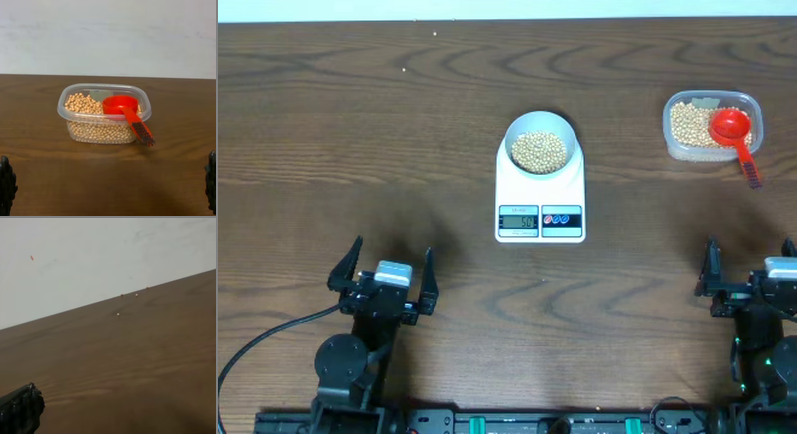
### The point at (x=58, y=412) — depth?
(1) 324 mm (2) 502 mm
(1)

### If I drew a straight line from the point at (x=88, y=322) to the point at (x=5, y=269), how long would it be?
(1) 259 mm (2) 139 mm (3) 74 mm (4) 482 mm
(1)

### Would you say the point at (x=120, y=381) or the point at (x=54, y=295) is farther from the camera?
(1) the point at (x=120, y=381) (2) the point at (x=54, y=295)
(2)

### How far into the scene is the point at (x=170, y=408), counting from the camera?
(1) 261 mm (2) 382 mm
(1)

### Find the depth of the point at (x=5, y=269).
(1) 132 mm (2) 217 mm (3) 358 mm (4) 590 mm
(4)

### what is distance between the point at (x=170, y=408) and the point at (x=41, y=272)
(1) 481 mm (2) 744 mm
(1)

